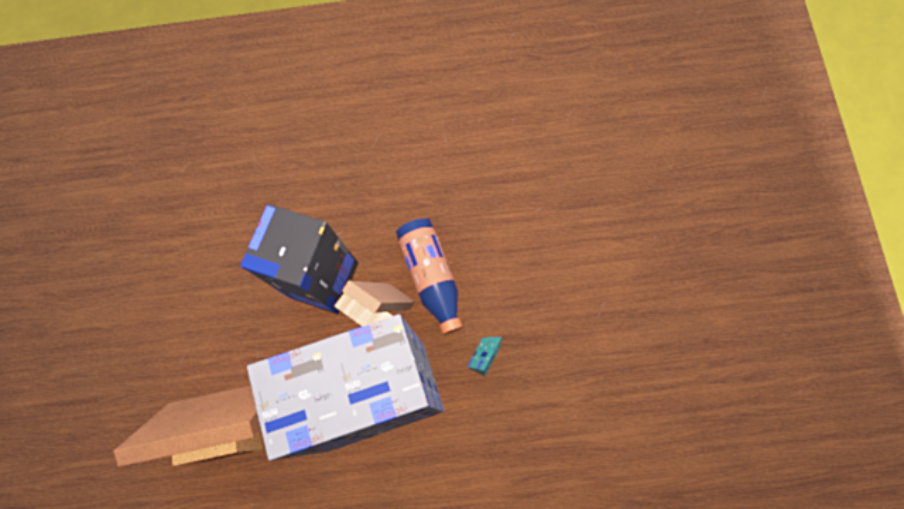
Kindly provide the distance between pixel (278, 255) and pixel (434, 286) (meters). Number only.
0.222

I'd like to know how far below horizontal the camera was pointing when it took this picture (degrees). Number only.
74

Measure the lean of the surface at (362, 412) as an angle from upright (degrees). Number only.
90

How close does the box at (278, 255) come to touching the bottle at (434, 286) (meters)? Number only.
0.068

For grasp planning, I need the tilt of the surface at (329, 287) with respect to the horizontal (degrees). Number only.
90

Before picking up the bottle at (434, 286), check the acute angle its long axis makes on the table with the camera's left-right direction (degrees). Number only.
69

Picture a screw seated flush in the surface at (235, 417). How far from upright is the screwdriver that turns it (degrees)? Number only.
66

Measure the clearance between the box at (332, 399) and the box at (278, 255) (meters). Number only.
0.081

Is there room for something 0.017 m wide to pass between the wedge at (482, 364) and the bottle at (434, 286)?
Yep.

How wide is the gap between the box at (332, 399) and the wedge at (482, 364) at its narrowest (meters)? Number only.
0.049

